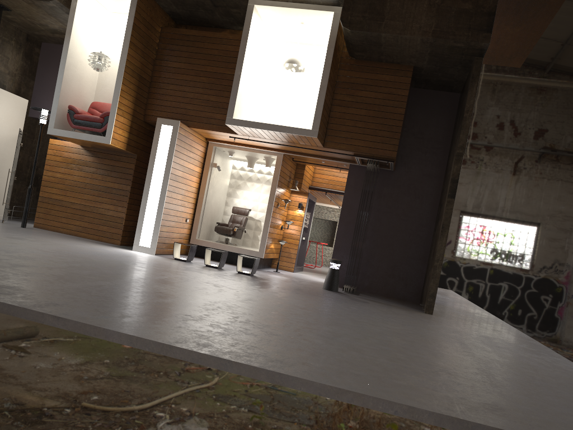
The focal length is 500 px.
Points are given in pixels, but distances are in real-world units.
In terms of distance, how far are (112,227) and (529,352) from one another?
9.32m

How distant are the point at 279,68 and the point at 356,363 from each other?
9.33 metres

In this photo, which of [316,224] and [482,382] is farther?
[316,224]

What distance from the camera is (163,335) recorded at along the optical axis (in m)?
4.07

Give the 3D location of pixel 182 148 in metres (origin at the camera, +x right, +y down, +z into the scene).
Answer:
(-2.43, -2.12, 11.54)

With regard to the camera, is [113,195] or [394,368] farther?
[113,195]

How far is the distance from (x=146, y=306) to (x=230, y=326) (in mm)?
928

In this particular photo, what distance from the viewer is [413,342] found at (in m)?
6.06

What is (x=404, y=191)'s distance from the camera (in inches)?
470

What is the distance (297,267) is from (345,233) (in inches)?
109

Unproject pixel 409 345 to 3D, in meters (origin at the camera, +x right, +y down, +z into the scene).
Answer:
(1.45, 1.24, 5.82)

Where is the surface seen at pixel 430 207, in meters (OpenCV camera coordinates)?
(3.42, -0.77, 11.80)

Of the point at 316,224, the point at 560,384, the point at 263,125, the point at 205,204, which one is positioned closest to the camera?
the point at 560,384

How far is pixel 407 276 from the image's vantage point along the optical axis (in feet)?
38.9

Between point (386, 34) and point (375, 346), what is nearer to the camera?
point (375, 346)

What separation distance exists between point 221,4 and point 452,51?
5106 mm

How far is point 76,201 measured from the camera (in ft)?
40.1

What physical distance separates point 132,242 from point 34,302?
8.26 m

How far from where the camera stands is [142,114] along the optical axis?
1183cm

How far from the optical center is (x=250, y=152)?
12.7m

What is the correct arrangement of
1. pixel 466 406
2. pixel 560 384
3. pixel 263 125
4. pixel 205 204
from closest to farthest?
1. pixel 466 406
2. pixel 560 384
3. pixel 263 125
4. pixel 205 204

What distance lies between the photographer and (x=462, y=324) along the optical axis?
9.12 meters

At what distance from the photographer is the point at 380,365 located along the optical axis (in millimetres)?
4500
